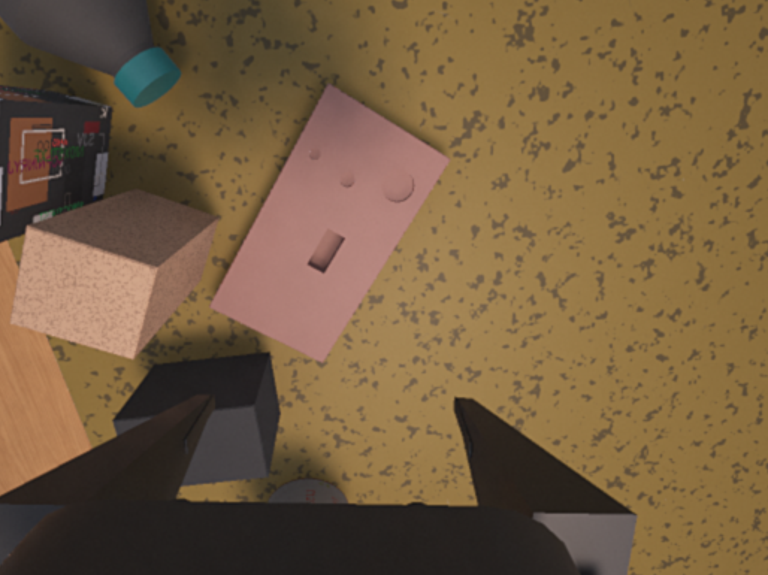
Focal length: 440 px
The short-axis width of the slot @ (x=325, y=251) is 13 mm.
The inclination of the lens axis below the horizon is 68 deg.
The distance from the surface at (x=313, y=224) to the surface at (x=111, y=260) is 117 mm.
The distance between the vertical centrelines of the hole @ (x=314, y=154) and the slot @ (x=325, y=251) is 60 mm.
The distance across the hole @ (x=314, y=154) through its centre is 7 mm.
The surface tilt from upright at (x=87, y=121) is 0 deg.
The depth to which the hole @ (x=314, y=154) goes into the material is 3 mm.
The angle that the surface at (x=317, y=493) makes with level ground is 90 deg.
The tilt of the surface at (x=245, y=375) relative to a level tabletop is 90 deg.
